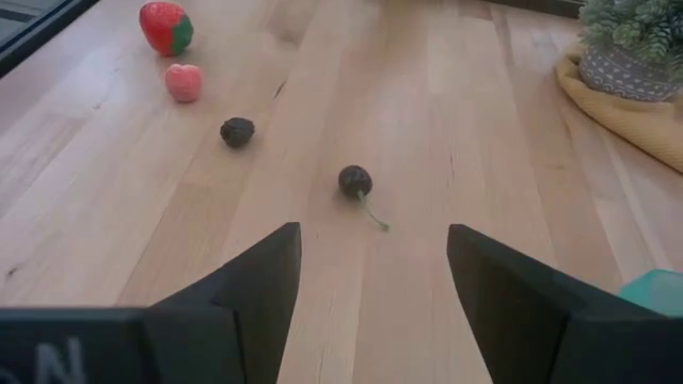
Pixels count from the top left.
> Hey, which is nearer the camera, point (354, 69) or point (344, 178)? Use a full sentence.
Of point (354, 69) and point (344, 178), the one in front from the camera's view is point (344, 178).
> depth check: point (352, 345) beyond point (251, 72)? Reply YES or NO.
NO
> Say the depth of point (454, 213). Tell me briefly.
Point (454, 213) lies at roughly 0.27 m from the camera.
> What depth would a depth sensor at the camera report for point (24, 258)? Tell me briefly.
The camera depth at point (24, 258) is 0.21 m.
> Compute the depth of point (297, 203) in camera coordinates. Use a full sentence.
In this image, the depth of point (297, 203) is roughly 0.25 m.
> Point (344, 178) and point (352, 345): distance? Use a full sentence.
The actual distance between point (344, 178) and point (352, 345) is close to 0.11 m.
